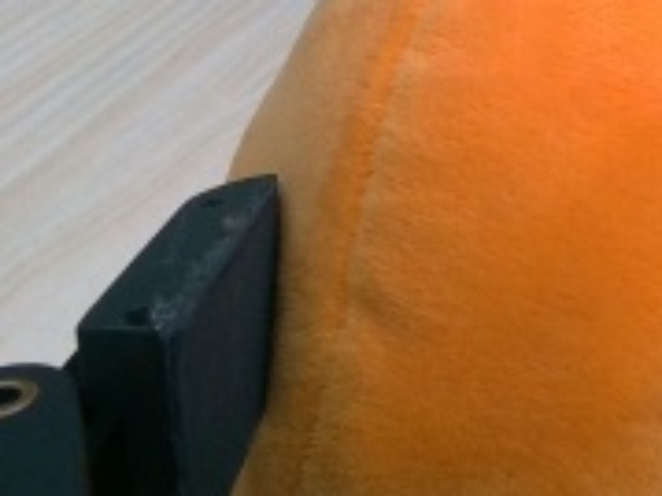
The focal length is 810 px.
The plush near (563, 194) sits 3.0 inches from the camera.
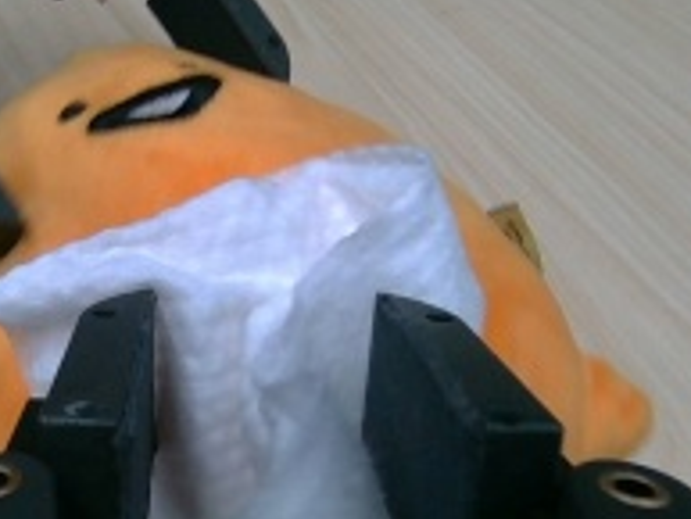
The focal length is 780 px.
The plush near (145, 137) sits 5.5 inches from the camera.
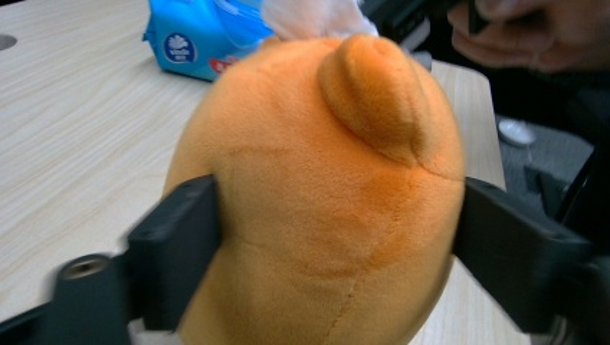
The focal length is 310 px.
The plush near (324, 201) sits 3.0 inches from the camera.
